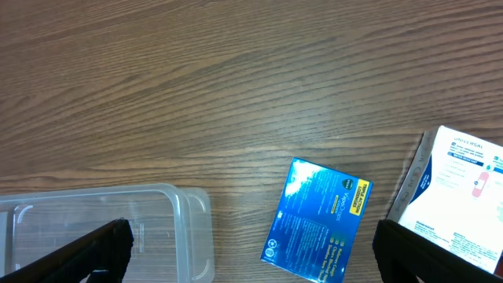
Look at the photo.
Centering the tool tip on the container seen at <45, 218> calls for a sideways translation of eleven inches to the left.
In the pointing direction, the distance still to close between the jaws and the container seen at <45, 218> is eight inches.
